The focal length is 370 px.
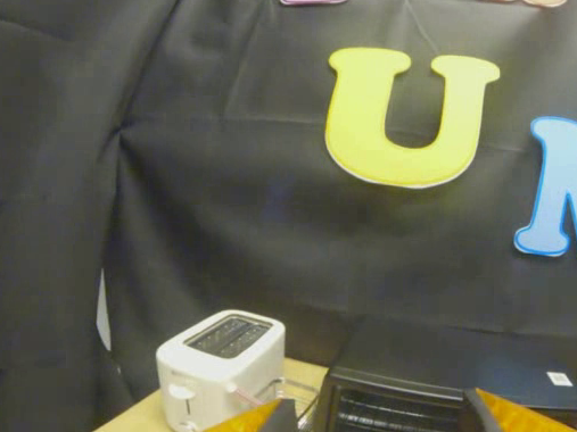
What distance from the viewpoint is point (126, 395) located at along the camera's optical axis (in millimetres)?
868

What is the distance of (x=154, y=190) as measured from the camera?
85.1cm

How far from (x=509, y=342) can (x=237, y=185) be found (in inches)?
24.89

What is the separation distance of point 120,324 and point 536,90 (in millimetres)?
1193

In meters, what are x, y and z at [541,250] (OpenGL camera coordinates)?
(0.478, -0.070, -0.570)

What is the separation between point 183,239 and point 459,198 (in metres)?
0.61

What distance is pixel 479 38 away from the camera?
2.007 ft

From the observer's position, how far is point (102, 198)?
30.91 inches

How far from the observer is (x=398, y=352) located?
438 mm

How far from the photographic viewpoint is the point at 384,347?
0.46 meters

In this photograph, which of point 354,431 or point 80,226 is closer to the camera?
point 354,431

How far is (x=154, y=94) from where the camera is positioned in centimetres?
83.9

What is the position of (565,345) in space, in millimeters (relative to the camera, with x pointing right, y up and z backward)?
(554, -301, -540)

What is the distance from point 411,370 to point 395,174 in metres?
0.42

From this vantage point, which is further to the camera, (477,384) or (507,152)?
(507,152)

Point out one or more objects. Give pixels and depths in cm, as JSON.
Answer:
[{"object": "black electric oven", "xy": [435, 397], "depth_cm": 33.3}, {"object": "white toaster", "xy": [219, 368], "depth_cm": 43.3}]

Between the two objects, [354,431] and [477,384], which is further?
[354,431]

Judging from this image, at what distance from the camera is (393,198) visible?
0.67m
